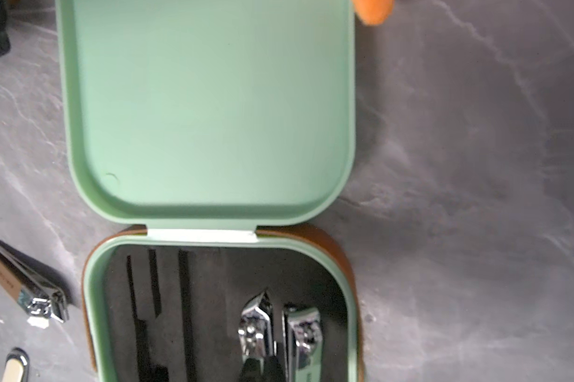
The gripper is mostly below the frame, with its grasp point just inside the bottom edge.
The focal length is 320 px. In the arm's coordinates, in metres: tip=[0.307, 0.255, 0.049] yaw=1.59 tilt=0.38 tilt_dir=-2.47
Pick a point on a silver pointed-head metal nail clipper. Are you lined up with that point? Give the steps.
Silver pointed-head metal nail clipper: at (255, 329)
Where the gripper would land: (263, 329)
Offset right in the image ≈ -0.003 m
Offset up in the image ≈ 0.000 m
Image right, in the arm's axes = (cos(yaw), sin(yaw)) = (cos(1.59), sin(1.59)) = (-0.019, 1.000)
Image up, in the arm's axes = (-sin(yaw), cos(yaw)) = (-1.000, -0.019)
Move = offset right × image right + offset up × image up = -0.003 × (-0.019, 1.000) + 0.000 × (-1.000, -0.019) = (0.000, -0.003) m
Goal = tip + move = (0.307, 0.255) + (0.000, -0.003) = (0.307, 0.252) m
Distance to move = √(0.000² + (-0.003)²) = 0.003 m
Lined up (within 0.02 m)? 0.003 < 0.02, so yes
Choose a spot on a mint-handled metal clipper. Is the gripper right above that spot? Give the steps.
Mint-handled metal clipper: at (306, 359)
Where the gripper would land: (263, 329)
Offset right in the image ≈ 0.016 m
Offset up in the image ≈ -0.009 m
Image right, in the arm's axes = (cos(yaw), sin(yaw)) = (cos(1.59), sin(1.59)) = (-0.019, 1.000)
Image up, in the arm's axes = (-sin(yaw), cos(yaw)) = (-1.000, -0.019)
Move = offset right × image right + offset up × image up = 0.016 × (-0.019, 1.000) + (-0.009) × (-1.000, -0.019) = (0.009, 0.016) m
Goal = tip + move = (0.307, 0.255) + (0.009, 0.016) = (0.316, 0.271) m
Distance to move = √(0.009² + 0.016²) = 0.018 m
Lined up (within 0.02 m)? 0.018 < 0.02, so yes
